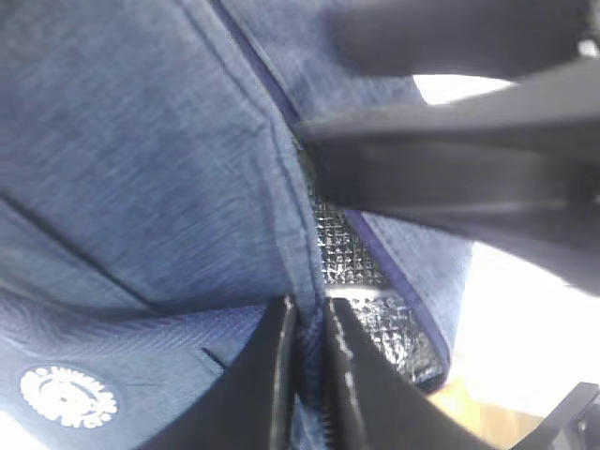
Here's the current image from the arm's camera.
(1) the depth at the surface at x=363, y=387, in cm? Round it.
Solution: 8 cm
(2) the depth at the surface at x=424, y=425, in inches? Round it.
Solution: 3 in
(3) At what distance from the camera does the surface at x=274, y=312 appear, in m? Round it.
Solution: 0.11 m
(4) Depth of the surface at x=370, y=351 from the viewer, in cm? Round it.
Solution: 9 cm
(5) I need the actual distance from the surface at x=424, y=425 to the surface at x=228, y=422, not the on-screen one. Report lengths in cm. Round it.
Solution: 3 cm
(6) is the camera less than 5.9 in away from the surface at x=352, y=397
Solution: yes
